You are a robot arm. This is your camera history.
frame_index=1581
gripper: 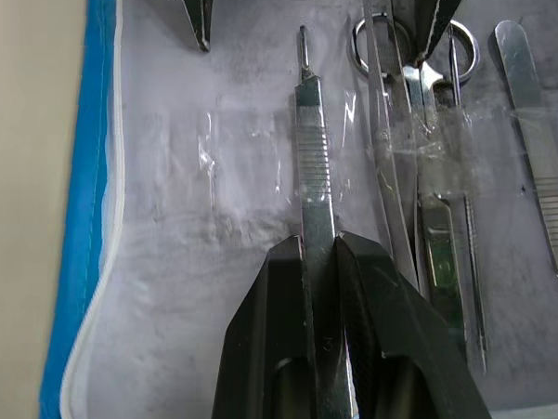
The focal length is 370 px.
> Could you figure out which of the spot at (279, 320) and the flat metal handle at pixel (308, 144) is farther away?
the flat metal handle at pixel (308, 144)
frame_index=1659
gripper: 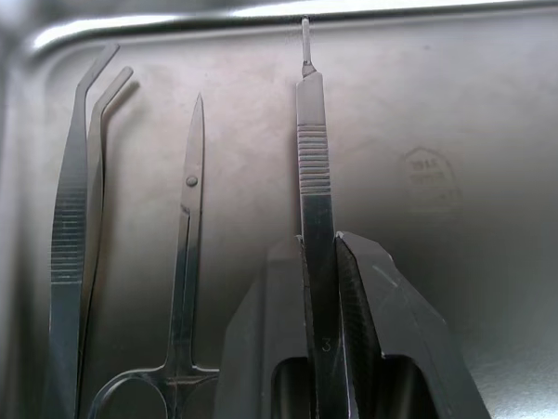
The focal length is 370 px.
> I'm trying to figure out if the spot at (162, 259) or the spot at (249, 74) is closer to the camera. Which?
the spot at (162, 259)
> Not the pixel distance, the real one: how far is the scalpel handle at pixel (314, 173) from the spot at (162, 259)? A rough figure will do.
2 inches
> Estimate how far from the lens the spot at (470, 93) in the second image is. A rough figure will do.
5 inches
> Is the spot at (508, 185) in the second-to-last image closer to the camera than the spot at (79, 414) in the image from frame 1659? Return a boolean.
false
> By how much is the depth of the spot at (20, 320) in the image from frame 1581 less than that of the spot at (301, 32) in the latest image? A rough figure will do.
1 inch
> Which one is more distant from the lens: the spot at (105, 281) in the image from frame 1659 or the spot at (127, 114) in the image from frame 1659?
the spot at (127, 114) in the image from frame 1659
